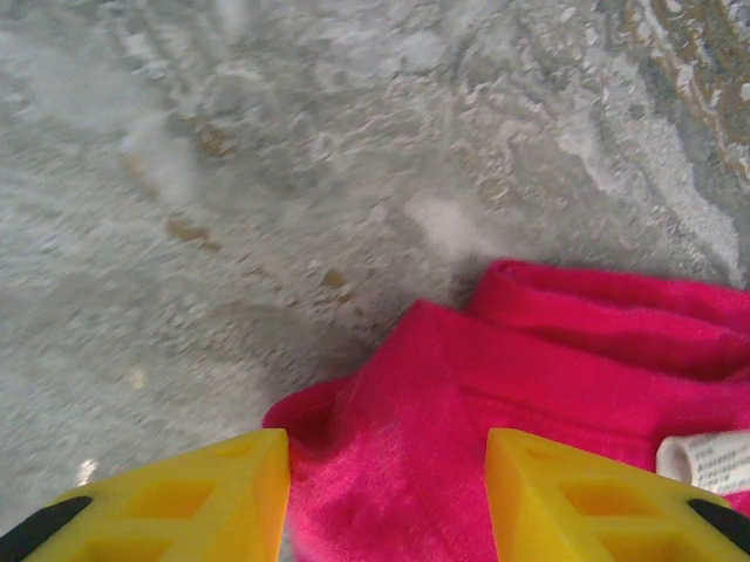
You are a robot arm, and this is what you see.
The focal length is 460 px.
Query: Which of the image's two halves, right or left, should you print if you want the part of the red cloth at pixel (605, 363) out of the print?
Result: left
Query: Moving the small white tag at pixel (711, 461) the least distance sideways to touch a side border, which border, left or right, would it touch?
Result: right
